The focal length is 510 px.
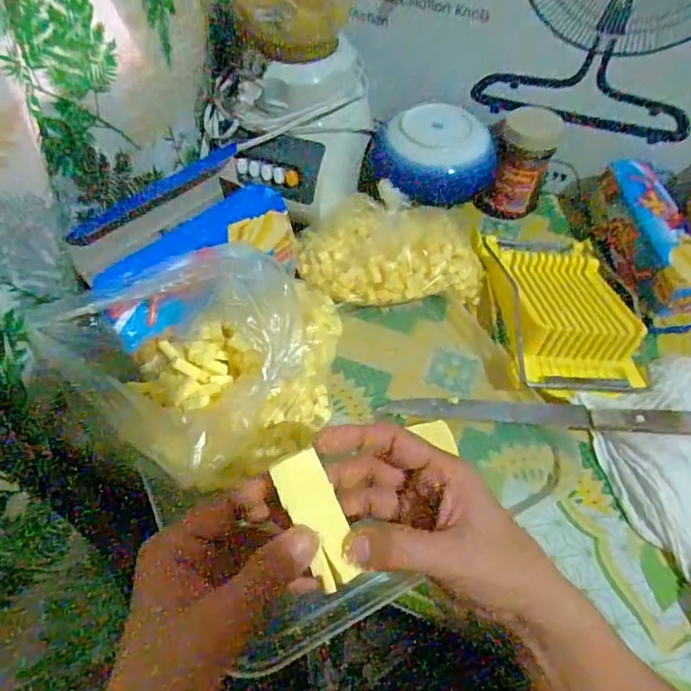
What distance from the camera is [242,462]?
37.5 centimetres

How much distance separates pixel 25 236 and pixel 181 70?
0.660 feet

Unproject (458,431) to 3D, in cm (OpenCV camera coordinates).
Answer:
(9.4, 7.1, 42.4)

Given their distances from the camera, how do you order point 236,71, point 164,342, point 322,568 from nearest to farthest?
point 322,568, point 164,342, point 236,71

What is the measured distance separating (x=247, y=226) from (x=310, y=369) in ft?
0.43

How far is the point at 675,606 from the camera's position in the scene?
1.159 ft

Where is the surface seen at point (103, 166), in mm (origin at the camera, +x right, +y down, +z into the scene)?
(-193, -142, 408)

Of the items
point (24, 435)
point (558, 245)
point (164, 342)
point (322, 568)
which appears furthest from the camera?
point (558, 245)

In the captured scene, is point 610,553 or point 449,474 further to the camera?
point 610,553

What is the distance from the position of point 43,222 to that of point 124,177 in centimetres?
11.7

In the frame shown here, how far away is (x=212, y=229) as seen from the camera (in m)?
0.41

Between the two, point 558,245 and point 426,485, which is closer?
point 426,485

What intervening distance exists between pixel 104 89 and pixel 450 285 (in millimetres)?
321

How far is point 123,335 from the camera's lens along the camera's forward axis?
1.239 ft

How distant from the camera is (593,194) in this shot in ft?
1.88

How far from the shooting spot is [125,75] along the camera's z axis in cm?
38.2

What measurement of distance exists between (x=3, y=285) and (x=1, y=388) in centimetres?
7.0

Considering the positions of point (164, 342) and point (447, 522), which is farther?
point (164, 342)

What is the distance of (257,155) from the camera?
19.74 inches

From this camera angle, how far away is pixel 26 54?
324 millimetres

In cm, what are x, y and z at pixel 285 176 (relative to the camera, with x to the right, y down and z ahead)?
(-5.9, -16.6, 50.1)

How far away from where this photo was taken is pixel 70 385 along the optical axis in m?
0.37

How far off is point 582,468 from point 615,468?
24 mm
